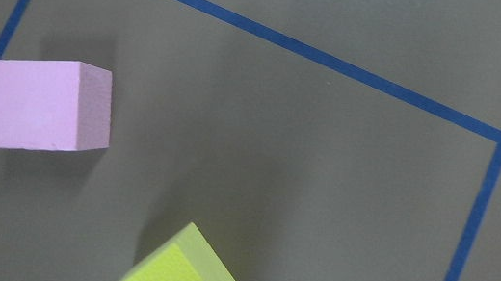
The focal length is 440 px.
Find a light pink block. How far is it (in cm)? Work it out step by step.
Location: (44, 105)
Opposite edges: (47, 150), (51, 61)
Apparent span = √((51 - 47)² + (150 - 61)²) = 89 px
Actual span ≈ 6.1 cm
Distance from the camera = focal length · actual span / apparent span = 440 · 6.1 / 89 = 30.2 cm
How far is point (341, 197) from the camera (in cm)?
34.8
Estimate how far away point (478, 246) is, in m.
0.34
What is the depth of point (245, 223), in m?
0.35
